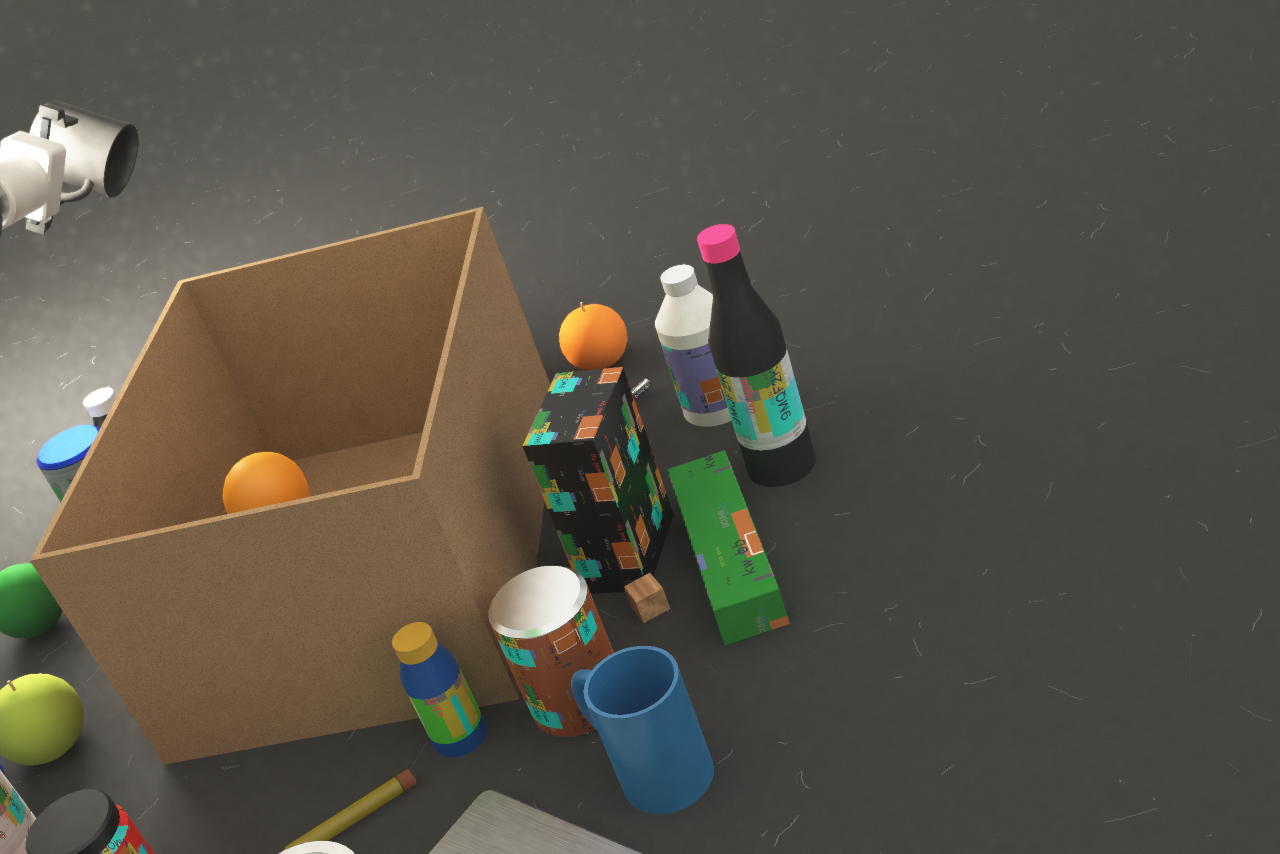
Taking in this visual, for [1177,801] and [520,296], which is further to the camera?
[520,296]

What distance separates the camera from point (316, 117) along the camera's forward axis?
2347 mm

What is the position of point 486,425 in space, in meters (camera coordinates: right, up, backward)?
(-0.124, 0.001, -1.265)

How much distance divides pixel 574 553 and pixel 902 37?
1.027 m

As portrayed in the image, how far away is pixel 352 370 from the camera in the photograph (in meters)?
1.500

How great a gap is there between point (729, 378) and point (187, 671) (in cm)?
47.9

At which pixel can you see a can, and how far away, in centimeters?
(549, 642), 109.0 centimeters

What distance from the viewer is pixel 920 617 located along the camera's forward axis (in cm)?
114.9

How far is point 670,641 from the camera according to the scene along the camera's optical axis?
47.35 inches

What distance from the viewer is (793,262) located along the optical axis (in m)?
1.612

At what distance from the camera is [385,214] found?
78.44 inches

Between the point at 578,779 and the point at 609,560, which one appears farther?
the point at 609,560

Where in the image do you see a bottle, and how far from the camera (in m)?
[754, 368], 1.251 m

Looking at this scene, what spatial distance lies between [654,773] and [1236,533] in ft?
1.497

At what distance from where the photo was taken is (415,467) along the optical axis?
108.8cm

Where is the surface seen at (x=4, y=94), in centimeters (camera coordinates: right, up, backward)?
(-118.0, 61.7, -290.4)

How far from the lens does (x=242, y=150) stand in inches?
91.37

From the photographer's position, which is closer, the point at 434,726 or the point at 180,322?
the point at 434,726

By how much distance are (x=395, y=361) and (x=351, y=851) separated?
0.543 metres
